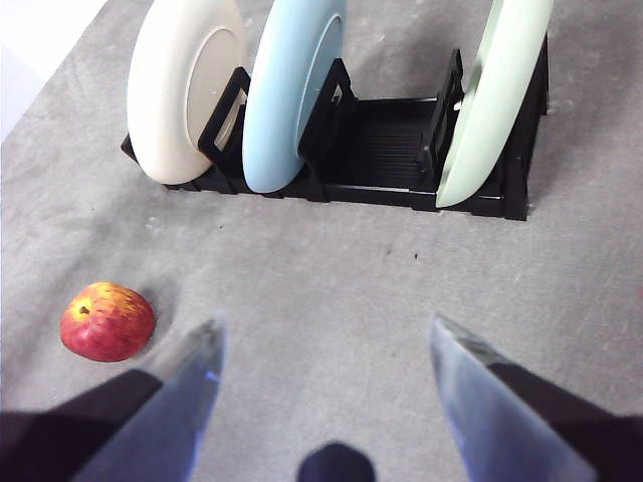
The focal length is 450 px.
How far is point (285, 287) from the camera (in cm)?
41.2
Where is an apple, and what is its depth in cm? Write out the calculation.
Location: (106, 320)
Endpoints: (67, 306), (147, 340)
Apparent span = sqrt((147 - 67)^2 + (340 - 306)^2) = 87 px
Physical span: about 7.6 cm
Depth = focal length * physical span / apparent span = 450 * 7.6 / 87 = 39.3 cm
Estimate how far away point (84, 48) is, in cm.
84.1
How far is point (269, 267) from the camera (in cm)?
43.1
